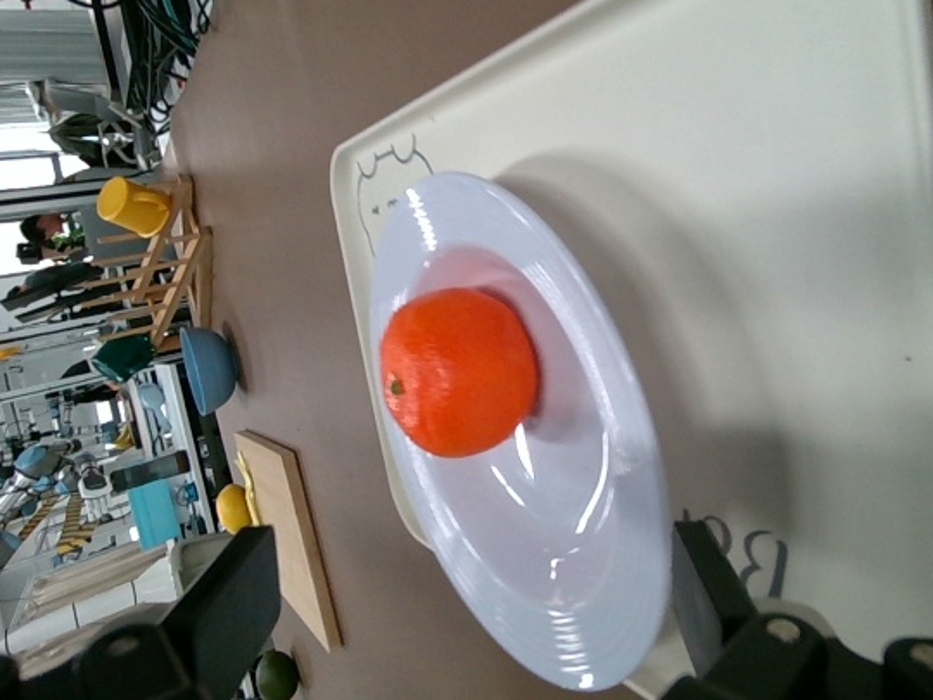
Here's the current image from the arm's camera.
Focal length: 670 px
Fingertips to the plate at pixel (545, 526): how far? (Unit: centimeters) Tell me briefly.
It measures 16.5 centimeters.
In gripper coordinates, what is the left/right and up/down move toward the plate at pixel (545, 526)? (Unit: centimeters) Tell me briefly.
Shift 2.4 centimeters right and 7.1 centimeters down.
